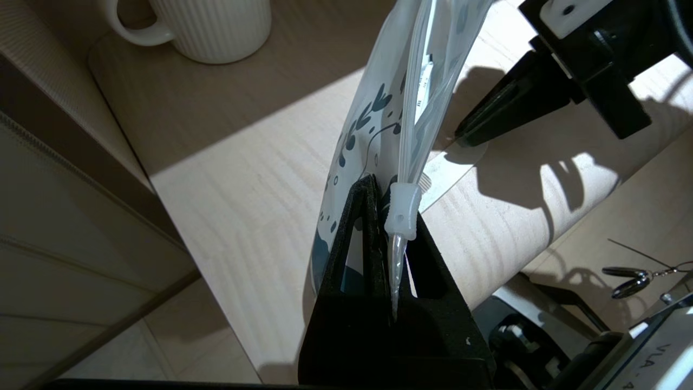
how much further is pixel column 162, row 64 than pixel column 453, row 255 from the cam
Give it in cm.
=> By about 4.2 cm.
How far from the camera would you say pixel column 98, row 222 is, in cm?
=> Depth: 55.2 cm.
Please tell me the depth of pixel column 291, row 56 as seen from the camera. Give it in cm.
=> Somewhere near 30.8 cm.
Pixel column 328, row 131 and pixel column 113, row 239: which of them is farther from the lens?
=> Pixel column 113, row 239 sits farther back.
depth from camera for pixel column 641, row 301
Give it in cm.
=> 104.7 cm, roughly.
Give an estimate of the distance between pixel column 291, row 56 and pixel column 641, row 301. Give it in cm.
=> Roughly 126.4 cm.
